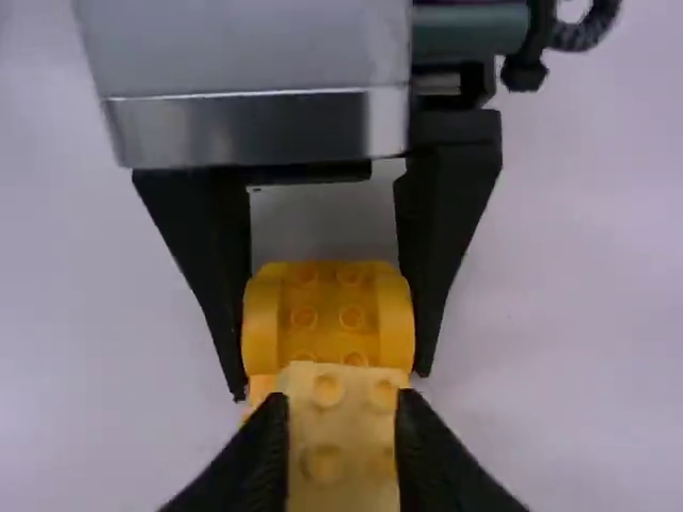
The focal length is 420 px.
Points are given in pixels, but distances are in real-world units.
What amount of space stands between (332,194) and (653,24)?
25.2 cm

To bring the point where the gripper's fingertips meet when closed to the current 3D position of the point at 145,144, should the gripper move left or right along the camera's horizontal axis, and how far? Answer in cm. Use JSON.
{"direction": "left", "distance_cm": 3.2}

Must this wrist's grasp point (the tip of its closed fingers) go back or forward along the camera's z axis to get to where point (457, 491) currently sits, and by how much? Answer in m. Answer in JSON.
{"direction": "back", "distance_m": 0.040}

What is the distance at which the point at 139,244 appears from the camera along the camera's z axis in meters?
0.183

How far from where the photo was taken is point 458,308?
0.171 m

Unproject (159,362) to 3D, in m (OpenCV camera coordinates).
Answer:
(-0.070, 0.038, 0.158)

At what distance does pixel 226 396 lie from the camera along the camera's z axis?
0.153m

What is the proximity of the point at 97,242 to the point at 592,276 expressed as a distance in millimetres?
217

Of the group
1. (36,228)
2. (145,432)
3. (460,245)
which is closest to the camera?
(460,245)

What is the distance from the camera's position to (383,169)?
8.13 inches

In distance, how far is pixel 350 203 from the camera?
0.196m

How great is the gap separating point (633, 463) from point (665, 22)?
28.2 cm

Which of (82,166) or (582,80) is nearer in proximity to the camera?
(82,166)

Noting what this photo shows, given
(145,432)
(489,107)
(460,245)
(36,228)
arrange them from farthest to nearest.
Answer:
(489,107)
(36,228)
(145,432)
(460,245)

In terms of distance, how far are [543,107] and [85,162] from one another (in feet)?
0.796

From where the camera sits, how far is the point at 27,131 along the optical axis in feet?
0.705

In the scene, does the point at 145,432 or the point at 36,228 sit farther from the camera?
the point at 36,228

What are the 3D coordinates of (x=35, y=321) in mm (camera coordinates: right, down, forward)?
(-123, 24, 165)

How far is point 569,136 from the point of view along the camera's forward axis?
22.0 centimetres

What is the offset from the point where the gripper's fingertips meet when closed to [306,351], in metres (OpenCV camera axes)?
(-0.012, -0.006, 0.040)

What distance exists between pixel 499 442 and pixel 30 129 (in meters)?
0.265

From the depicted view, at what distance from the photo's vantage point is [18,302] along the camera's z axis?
169 mm

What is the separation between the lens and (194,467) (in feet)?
0.463

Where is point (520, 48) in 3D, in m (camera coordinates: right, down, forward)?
(0.031, -0.038, 0.073)

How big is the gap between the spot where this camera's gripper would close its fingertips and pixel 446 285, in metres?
0.054

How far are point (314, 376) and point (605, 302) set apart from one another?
5.55 inches
